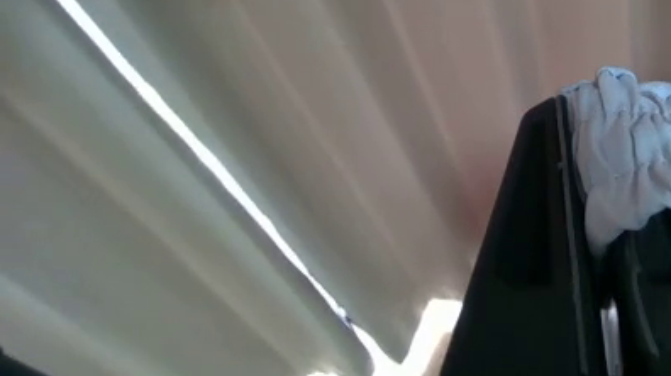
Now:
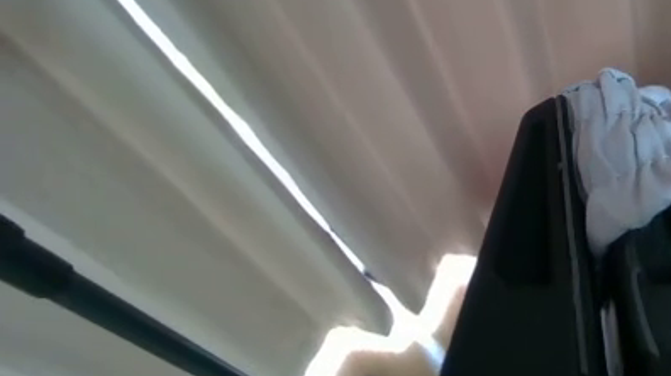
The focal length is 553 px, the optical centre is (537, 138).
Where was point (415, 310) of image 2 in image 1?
[398, 359]
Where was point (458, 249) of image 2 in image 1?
[445, 294]
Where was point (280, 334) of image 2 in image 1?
out of view
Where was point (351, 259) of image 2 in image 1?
[330, 304]
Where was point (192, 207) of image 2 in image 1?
[166, 250]
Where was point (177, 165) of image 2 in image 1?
[152, 208]
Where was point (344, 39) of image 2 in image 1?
[335, 84]
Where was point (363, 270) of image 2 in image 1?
[342, 314]
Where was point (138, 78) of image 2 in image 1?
[113, 122]
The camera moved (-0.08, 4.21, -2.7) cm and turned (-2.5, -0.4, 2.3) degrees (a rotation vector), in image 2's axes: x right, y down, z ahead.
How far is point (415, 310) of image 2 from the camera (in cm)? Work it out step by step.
Same point in image 1: (398, 359)
Lens distortion: small
Corrected for the turn = (398, 359) rotated by (2.5, 0.4, -2.3) degrees = (413, 336)
Parallax in y = 336 - 310 = 26 px
Pixels from centre = 336 - 138 = 198 px
Depth = (focal length * move down - pixels from centre * move ahead) / parallax = (553 * 4.21 - 198 * (-2.7)) / 26 = (2328.13 - (-534.6)) / 26 = 2862.73 / 26 = 110.1 cm
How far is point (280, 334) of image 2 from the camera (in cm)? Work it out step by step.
Same point in image 1: out of view, so can't triangulate
Estimated depth ~ 99.5 cm
